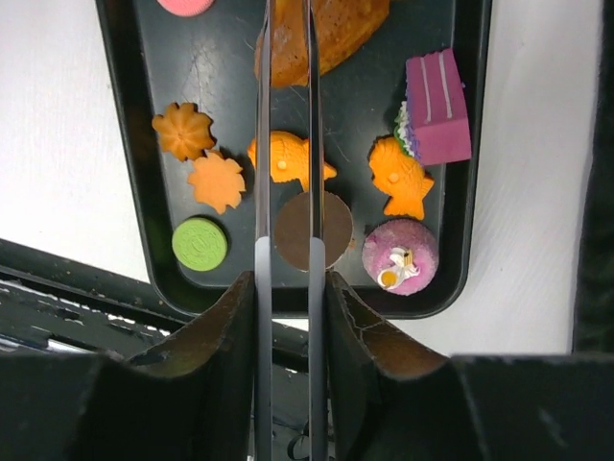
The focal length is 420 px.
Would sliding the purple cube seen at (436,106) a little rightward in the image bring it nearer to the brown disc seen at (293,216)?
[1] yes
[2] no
[2] no
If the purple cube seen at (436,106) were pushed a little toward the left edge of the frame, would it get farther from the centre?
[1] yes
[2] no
[2] no
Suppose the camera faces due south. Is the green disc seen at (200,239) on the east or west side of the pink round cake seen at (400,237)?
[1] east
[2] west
[1] east
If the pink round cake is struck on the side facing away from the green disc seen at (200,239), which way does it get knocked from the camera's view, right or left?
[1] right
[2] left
[2] left
